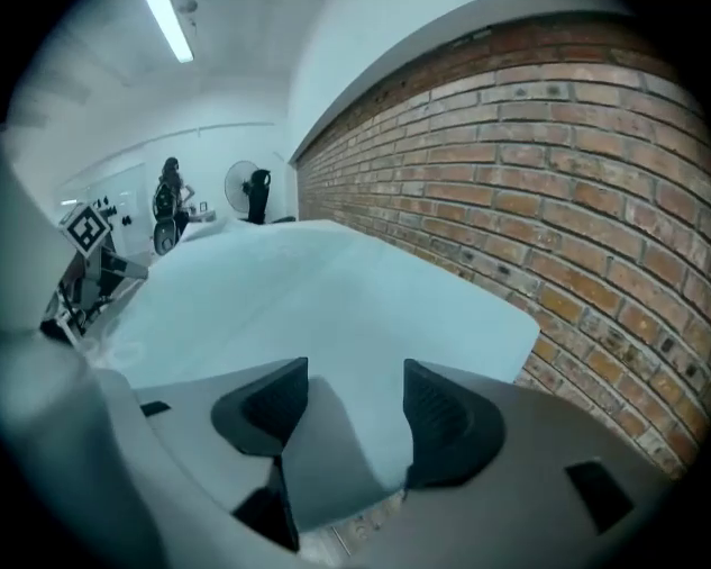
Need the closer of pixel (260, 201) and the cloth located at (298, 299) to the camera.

the cloth located at (298, 299)

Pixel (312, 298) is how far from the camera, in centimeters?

17.2 cm

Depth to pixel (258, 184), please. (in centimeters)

142.7 cm

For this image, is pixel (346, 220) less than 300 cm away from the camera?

yes

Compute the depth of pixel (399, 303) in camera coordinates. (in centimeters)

17.0 cm

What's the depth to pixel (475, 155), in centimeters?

33.7 cm

